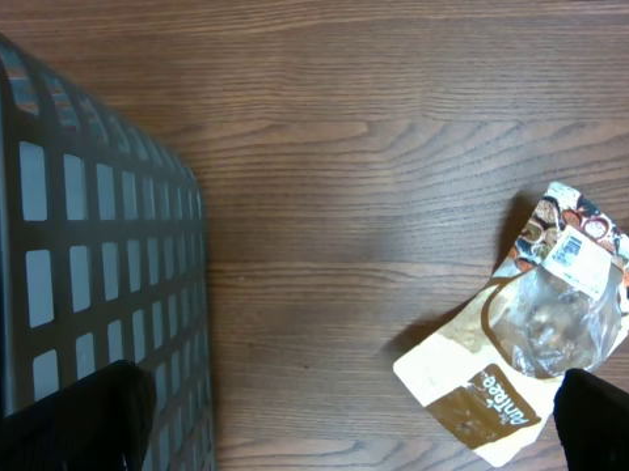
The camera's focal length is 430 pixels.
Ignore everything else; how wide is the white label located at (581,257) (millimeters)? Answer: 48 millimeters.
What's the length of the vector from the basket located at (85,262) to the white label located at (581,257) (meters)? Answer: 0.317 meters.
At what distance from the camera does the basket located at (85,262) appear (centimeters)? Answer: 16.5 centimeters.
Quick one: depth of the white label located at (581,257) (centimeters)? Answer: 31.9 centimeters.
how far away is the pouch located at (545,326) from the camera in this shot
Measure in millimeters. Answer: 335 millimeters.
